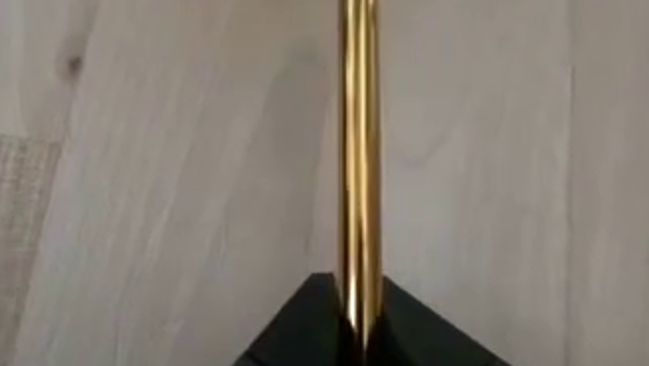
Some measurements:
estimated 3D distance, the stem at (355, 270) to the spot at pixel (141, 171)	4.1 cm
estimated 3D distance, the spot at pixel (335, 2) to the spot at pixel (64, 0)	5.1 cm
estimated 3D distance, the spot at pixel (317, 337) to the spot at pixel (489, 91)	6.3 cm
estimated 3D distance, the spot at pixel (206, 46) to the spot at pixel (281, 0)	1.7 cm
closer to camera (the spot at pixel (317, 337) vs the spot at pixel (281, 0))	the spot at pixel (317, 337)
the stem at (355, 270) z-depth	10.2 cm
